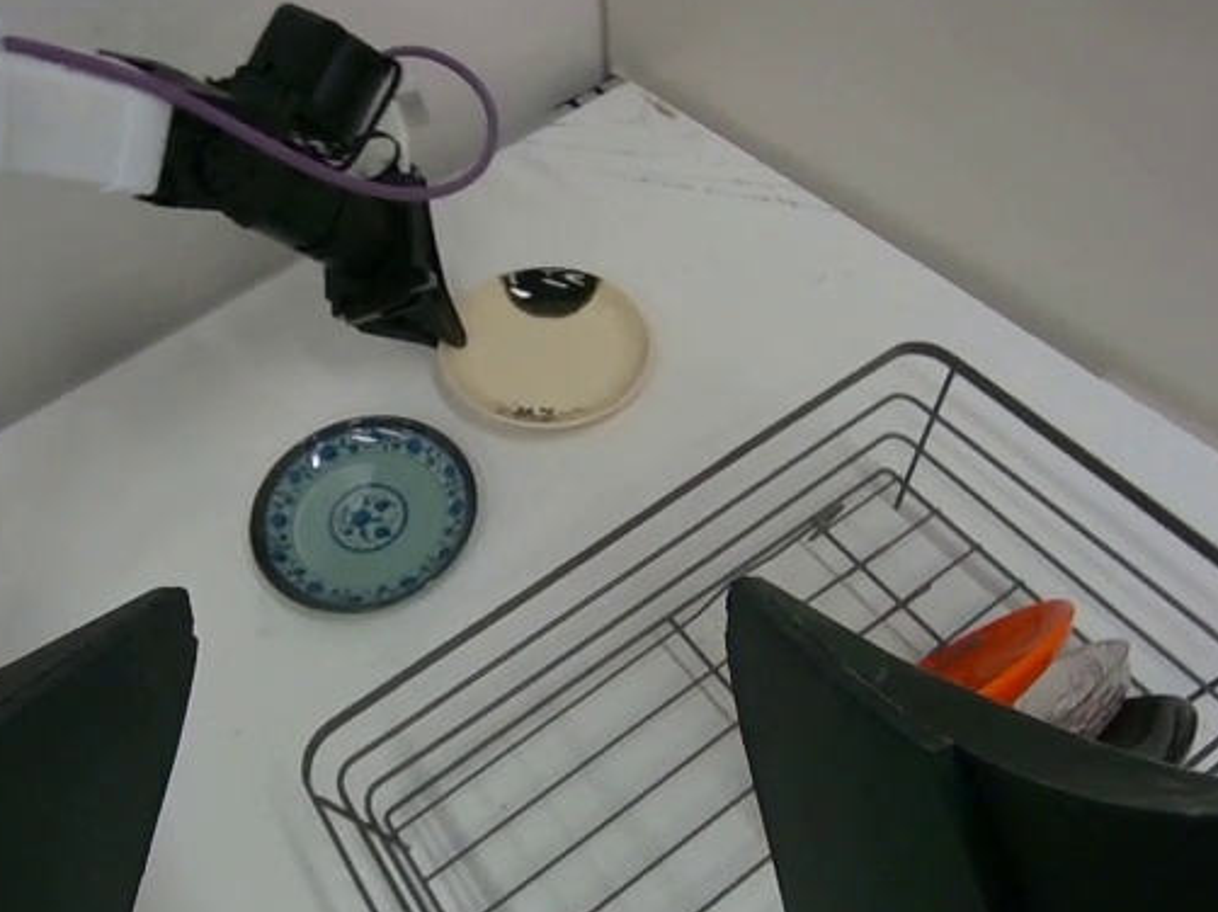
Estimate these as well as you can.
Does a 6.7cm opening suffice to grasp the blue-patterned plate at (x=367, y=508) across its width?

No.

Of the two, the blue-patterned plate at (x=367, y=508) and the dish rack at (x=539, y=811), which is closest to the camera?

dish rack

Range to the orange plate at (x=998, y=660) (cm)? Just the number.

42

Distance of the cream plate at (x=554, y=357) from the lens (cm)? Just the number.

69

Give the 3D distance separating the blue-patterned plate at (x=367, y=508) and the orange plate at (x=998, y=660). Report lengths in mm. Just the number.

380

